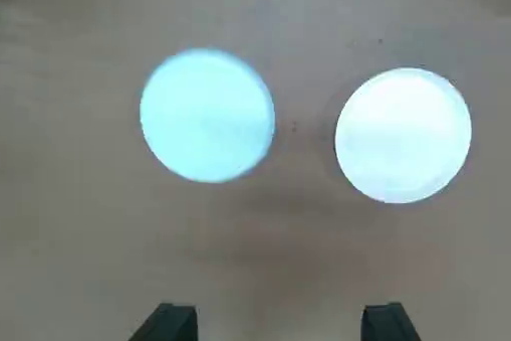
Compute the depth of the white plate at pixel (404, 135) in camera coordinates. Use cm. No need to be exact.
I'd estimate 54 centimeters.
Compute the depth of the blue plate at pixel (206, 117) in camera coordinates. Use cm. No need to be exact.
I'd estimate 51 centimeters.
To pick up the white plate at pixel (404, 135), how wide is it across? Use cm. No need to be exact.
roughly 18 centimeters
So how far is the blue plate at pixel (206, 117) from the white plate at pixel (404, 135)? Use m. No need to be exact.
Roughly 0.27 meters.
